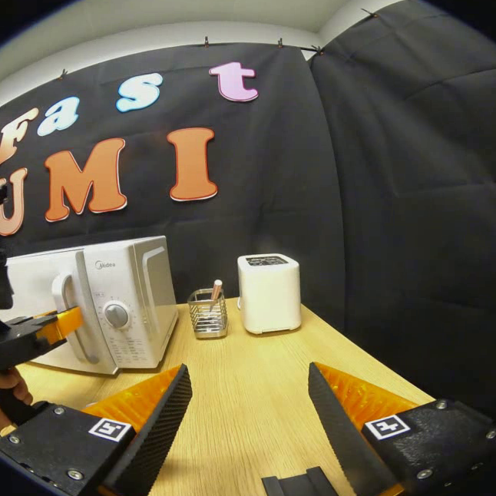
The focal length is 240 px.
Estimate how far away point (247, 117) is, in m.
0.740
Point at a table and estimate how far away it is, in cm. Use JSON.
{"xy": [246, 423], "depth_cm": 23.1}
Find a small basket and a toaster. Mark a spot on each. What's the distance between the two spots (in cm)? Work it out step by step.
Small basket: pixel (207, 324), depth ~ 49.0 cm
Toaster: pixel (269, 293), depth ~ 45.7 cm
Difference across the image ~ 14.7 cm
Depth difference = 49.0 - 45.7 = 3.3 cm
Straight-line distance = sqrt(difference across the image**2 + depth difference**2) = sqrt(14.7**2 + 3.3**2) = 15.1 cm
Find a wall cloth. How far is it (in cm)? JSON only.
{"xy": [445, 207], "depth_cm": 47.5}
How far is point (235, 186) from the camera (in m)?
0.769
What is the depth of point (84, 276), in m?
0.308
